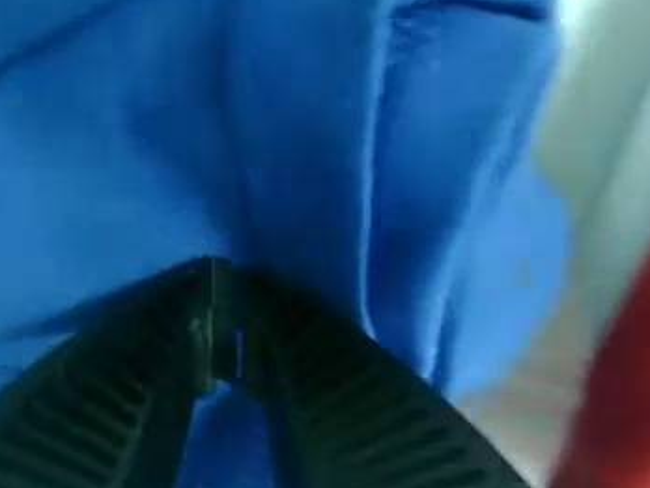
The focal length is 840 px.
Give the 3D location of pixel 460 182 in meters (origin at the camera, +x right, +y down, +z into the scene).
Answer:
(0.018, -0.008, 0.112)

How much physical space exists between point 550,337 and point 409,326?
0.031 m

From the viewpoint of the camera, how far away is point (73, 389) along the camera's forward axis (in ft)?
0.330

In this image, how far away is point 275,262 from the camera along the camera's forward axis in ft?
0.407

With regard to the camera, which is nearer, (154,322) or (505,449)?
(154,322)

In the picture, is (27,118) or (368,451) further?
(27,118)

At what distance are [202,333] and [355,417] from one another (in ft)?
0.100

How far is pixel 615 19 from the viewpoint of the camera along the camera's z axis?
12.1cm

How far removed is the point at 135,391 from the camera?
102mm

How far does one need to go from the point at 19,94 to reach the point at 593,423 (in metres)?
0.090

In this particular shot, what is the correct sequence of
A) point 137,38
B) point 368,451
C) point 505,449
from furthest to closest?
1. point 505,449
2. point 137,38
3. point 368,451

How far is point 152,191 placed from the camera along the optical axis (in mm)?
122

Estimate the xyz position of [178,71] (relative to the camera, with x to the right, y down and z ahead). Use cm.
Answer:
(-2.0, -2.4, 11.5)

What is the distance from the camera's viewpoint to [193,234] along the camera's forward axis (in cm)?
12.5

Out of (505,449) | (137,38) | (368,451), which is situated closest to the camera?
(368,451)

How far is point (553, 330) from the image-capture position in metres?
0.136

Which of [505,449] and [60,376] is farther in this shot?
[505,449]

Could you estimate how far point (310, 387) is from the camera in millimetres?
103

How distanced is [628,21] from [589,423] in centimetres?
5.6

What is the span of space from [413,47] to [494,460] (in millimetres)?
53

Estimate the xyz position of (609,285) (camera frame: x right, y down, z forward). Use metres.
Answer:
(0.039, 0.006, 0.120)

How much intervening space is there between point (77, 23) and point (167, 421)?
5.5 centimetres

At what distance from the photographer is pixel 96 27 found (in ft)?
0.373
